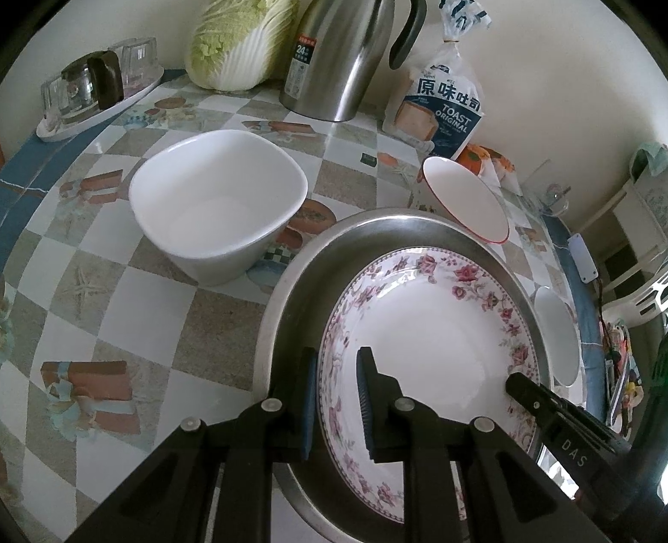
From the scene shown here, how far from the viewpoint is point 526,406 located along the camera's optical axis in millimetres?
129

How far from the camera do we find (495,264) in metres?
0.192

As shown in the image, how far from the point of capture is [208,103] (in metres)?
0.287

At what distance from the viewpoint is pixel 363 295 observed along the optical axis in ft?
0.491

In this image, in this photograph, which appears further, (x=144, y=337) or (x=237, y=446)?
(x=144, y=337)

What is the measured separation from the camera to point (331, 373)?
121 mm

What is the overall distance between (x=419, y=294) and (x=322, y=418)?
11.0 centimetres

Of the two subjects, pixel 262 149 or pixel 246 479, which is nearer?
pixel 246 479

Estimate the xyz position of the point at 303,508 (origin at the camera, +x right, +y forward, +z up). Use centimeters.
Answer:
(-1.3, 7.4, -9.6)

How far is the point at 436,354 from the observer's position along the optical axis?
163mm

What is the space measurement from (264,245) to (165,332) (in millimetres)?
90

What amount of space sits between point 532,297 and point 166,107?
1.664ft

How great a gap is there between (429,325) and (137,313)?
0.671 ft

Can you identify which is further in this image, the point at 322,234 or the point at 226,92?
the point at 226,92

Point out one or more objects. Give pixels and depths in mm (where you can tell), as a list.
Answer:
- pale blue bowl (555, 336): 221 mm
- square white bowl (216, 207): 203 mm
- toast bag (443, 108): 296 mm
- floral-rimmed plate (434, 336): 168 mm
- cabbage (241, 40)
- strawberry bowl (464, 199): 267 mm

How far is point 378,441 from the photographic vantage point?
0.215ft

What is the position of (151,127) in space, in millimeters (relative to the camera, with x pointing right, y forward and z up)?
(-229, 234, 185)

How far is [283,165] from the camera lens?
0.171 m
